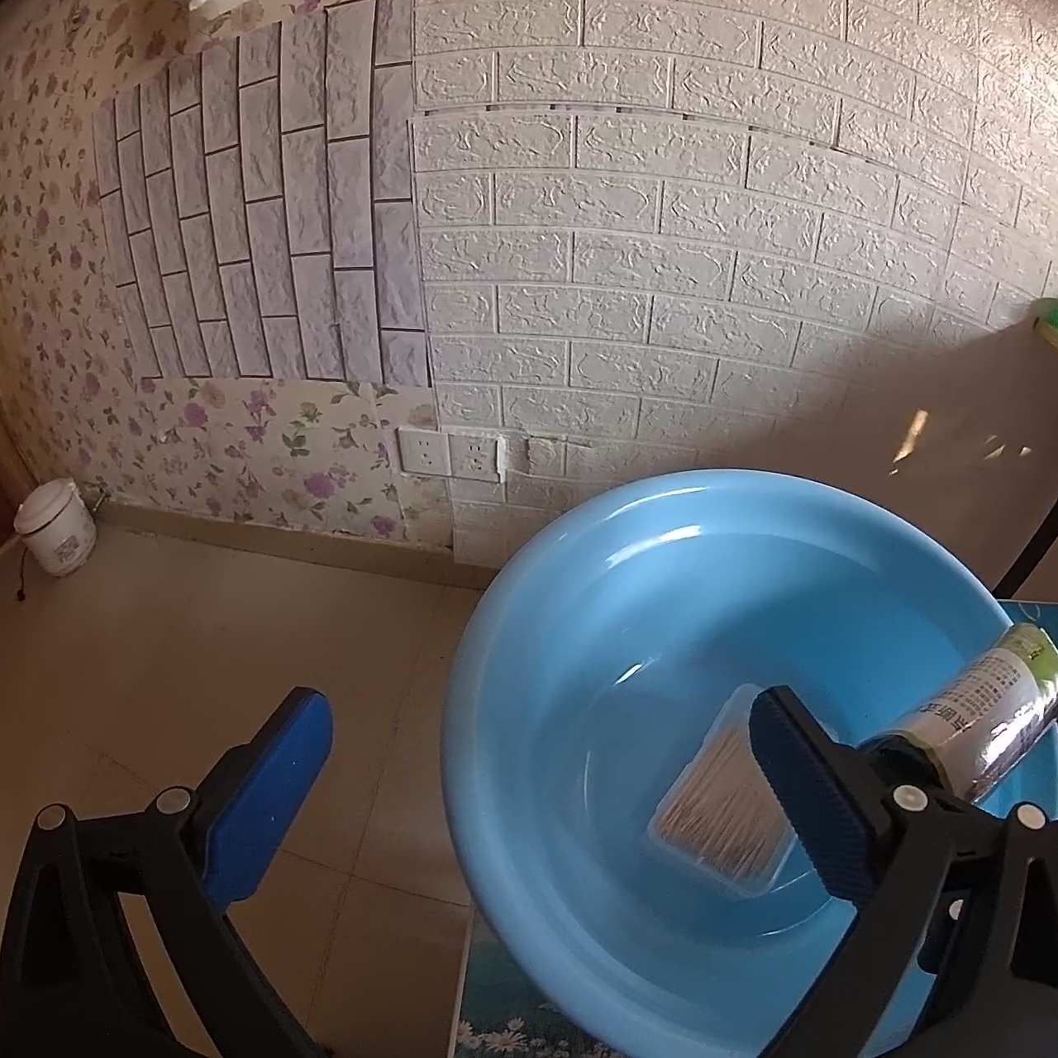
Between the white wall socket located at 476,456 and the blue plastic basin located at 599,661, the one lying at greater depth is the white wall socket.
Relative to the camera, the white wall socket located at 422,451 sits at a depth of eighty centimetres.
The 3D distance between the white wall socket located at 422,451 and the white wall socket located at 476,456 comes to nine centimetres.
